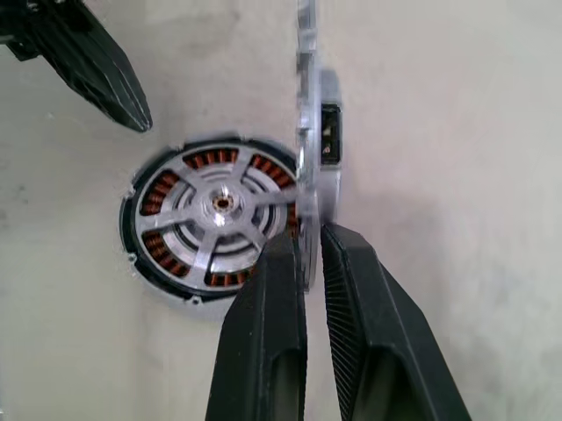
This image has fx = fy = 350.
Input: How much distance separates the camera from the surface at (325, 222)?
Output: 9.5 cm, roughly.
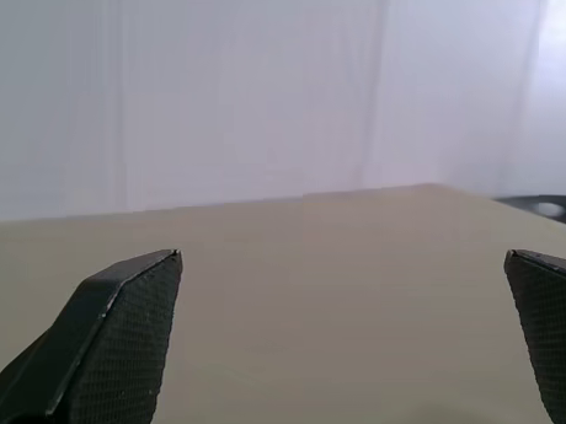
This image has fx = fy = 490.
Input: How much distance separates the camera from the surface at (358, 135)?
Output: 71.4 cm, roughly.
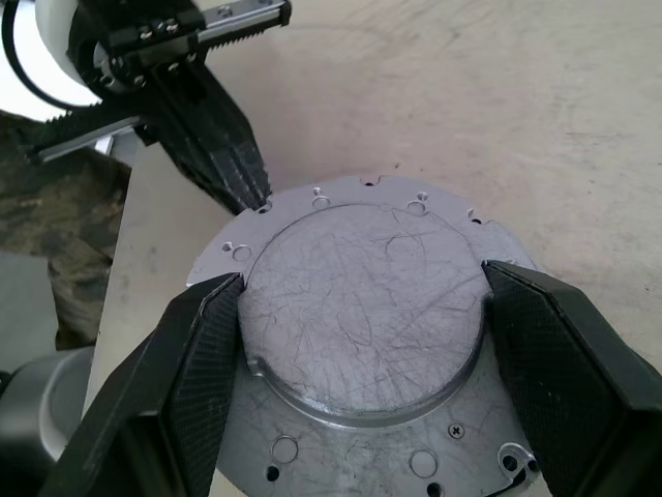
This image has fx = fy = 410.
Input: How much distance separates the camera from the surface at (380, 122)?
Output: 21.4 cm, roughly.
